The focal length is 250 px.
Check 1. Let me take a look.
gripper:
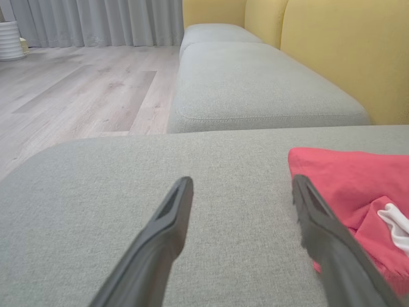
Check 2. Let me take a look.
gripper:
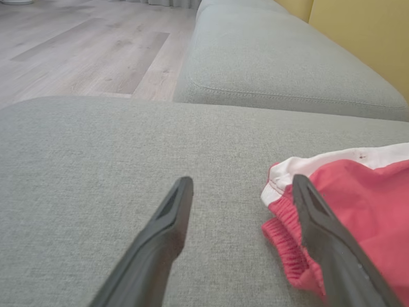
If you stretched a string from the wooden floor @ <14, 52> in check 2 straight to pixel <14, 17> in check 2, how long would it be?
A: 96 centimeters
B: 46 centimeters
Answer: A: 96 centimeters
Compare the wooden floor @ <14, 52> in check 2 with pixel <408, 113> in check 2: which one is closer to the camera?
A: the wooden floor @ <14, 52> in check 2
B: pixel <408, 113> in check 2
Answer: B: pixel <408, 113> in check 2
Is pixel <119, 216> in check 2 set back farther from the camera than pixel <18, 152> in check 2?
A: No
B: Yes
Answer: A: No
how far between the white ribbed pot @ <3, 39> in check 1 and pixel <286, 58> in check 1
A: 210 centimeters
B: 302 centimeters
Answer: B: 302 centimeters
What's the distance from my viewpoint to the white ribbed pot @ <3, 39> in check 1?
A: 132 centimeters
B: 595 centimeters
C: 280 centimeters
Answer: C: 280 centimeters
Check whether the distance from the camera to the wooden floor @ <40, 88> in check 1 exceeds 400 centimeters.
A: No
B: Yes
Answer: A: No
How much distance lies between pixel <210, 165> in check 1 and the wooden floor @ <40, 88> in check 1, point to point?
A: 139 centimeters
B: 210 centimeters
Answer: B: 210 centimeters
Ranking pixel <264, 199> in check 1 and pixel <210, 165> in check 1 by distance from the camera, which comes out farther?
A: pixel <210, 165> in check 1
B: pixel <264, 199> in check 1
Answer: A: pixel <210, 165> in check 1
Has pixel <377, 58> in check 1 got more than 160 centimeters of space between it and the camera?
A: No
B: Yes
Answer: A: No
